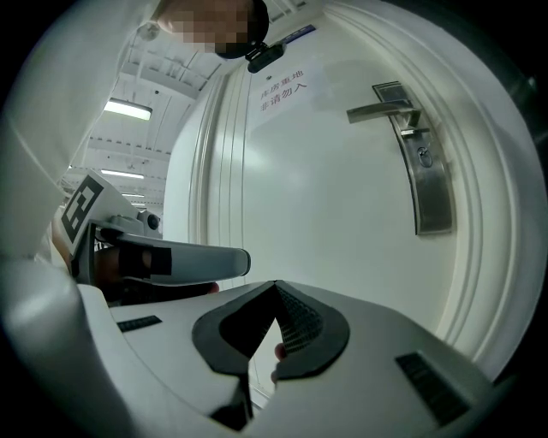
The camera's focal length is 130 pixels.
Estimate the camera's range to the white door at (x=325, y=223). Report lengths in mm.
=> That's 251 millimetres.
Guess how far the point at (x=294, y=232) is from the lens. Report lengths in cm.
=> Around 29.4 centimetres.
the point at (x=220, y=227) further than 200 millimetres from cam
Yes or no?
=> yes
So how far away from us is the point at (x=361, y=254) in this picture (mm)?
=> It's roughly 206 millimetres from the lens.
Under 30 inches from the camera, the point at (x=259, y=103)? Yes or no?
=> yes
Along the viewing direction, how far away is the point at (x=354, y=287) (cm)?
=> 20.8 centimetres, roughly.
